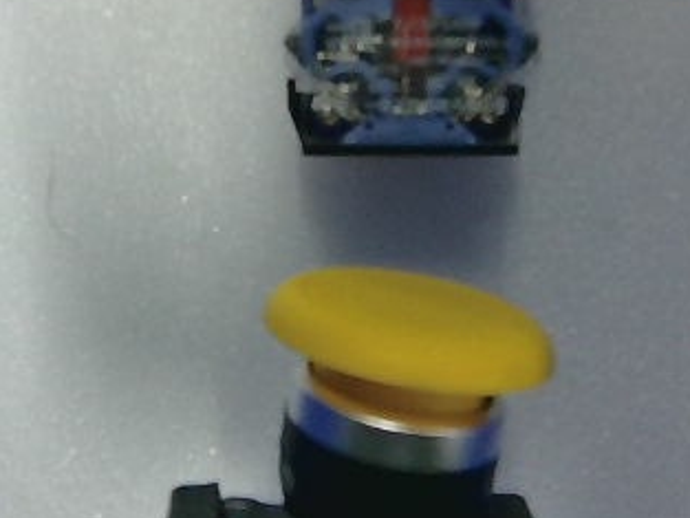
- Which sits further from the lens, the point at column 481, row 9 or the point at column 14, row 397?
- The point at column 14, row 397
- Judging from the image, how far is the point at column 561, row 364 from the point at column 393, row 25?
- Roughly 7.6 cm
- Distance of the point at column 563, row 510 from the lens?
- Roughly 19.8 cm
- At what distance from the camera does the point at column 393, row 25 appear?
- Roughly 14.9 cm
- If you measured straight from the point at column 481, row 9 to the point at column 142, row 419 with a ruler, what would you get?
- Roughly 9.8 cm
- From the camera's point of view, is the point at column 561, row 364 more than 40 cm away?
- No
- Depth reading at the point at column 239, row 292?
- Roughly 18.9 cm
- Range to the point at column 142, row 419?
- Roughly 19.2 cm
